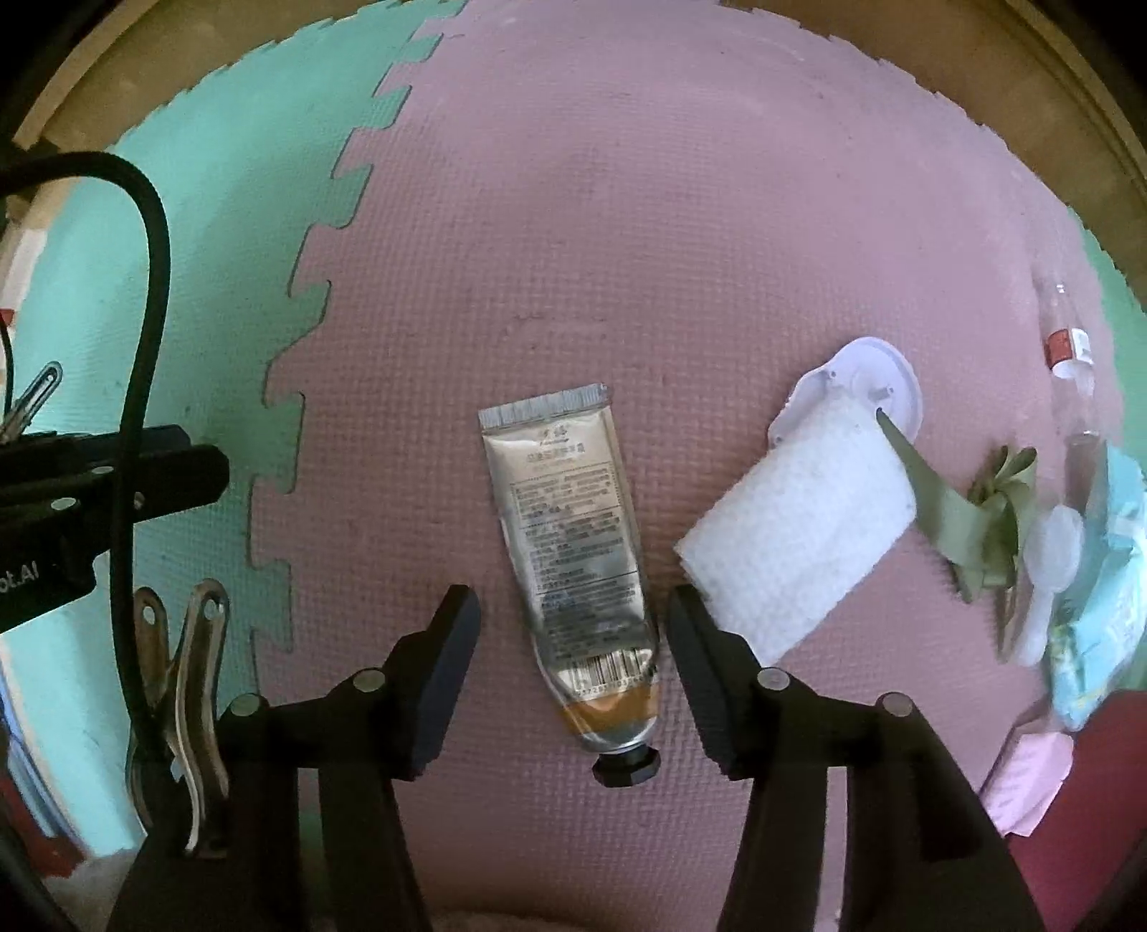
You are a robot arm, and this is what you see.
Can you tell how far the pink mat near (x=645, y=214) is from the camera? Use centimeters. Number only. 11.8
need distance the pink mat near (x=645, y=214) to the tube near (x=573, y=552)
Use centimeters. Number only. 10.3
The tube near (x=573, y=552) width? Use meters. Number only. 0.031
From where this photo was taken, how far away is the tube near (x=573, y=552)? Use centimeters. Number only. 11.0
